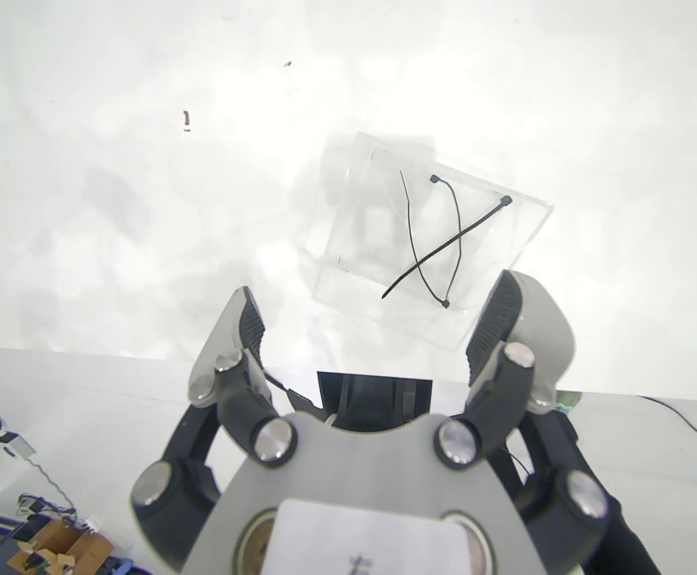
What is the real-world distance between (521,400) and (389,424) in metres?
0.64

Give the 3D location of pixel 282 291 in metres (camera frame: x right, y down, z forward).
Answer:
(-0.073, 0.019, 0.204)

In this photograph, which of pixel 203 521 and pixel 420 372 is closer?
pixel 203 521

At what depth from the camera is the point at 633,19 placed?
109 millimetres

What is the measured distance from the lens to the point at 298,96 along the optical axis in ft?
0.47

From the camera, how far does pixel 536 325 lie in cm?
8.0

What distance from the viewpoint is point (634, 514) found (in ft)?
4.23

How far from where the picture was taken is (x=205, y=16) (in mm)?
134

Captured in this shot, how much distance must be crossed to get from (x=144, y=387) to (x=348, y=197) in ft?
6.61

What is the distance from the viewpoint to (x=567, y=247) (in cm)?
15.6

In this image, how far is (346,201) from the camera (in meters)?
0.17

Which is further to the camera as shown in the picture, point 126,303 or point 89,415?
point 89,415

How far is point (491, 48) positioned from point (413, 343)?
195 millimetres

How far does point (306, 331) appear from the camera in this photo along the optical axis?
218 millimetres

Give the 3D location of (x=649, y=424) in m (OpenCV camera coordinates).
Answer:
(1.201, 0.668, 1.034)

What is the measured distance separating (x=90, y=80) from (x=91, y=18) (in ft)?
0.11

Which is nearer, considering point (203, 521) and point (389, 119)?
point (203, 521)
